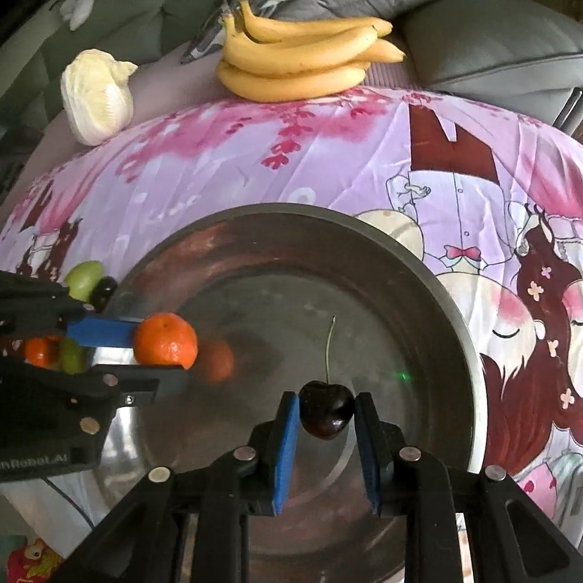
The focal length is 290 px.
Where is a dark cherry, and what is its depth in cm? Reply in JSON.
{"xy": [327, 409], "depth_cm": 11.7}
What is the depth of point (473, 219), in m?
0.174
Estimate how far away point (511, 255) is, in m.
0.162
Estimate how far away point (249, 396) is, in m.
0.157
